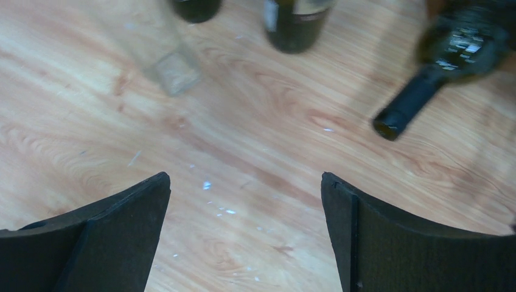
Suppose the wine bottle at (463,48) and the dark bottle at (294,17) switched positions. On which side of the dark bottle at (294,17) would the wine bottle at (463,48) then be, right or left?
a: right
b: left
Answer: b
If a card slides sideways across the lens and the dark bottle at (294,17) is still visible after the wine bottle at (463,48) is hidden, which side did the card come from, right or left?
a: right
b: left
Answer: a
